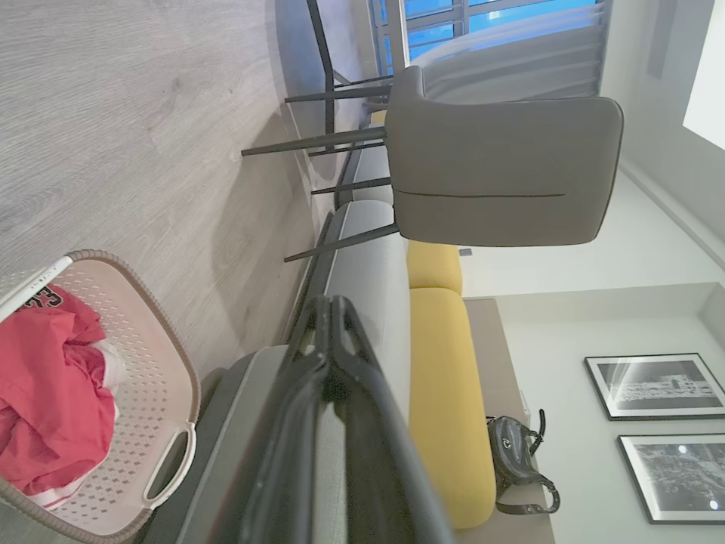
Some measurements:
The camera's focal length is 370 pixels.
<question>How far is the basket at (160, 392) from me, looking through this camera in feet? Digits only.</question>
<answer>1.7</answer>
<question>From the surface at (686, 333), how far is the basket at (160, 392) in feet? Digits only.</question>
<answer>9.9</answer>
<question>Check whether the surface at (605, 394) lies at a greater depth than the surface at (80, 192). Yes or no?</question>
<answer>Yes.</answer>
